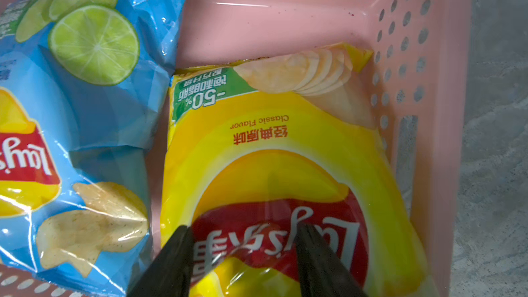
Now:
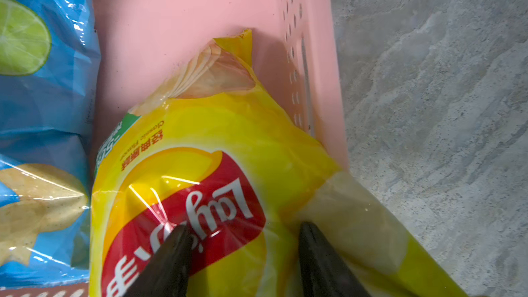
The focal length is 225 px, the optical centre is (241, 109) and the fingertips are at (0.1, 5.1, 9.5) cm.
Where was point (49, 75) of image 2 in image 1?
[131, 87]
